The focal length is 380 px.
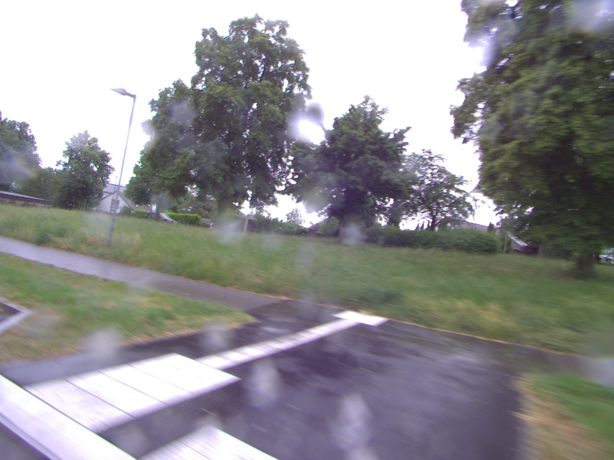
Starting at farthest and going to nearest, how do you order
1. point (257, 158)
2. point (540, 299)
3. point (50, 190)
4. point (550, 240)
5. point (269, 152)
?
point (50, 190)
point (257, 158)
point (269, 152)
point (550, 240)
point (540, 299)

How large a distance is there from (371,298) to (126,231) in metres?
9.89

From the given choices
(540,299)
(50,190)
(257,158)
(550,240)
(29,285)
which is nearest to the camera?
(29,285)

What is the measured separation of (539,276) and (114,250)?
1426 cm

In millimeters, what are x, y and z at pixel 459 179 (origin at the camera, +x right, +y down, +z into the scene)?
(9892, -3107, 24276)

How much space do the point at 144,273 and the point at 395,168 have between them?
15.7 metres

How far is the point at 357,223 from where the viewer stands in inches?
1522

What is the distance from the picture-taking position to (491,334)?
7.25m

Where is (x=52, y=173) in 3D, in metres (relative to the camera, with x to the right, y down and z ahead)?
(-26.22, -5.54, 40.04)

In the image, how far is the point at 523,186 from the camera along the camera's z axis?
38.9 ft

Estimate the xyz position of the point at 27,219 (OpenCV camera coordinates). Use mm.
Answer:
(-11261, -422, 15680)

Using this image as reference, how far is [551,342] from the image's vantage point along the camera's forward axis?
6.79 meters

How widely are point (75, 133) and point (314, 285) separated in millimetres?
47233

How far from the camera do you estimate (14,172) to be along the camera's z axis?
133ft

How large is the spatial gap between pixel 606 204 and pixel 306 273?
1019 centimetres

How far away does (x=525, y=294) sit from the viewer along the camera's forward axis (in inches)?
343

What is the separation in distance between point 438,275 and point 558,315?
14.4ft

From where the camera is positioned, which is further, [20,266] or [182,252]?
[182,252]

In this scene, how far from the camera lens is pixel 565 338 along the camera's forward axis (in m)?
6.90

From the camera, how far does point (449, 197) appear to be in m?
23.6

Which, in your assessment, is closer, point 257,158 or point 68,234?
point 68,234

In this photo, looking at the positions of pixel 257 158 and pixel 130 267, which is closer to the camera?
pixel 130 267

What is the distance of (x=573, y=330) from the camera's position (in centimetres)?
720
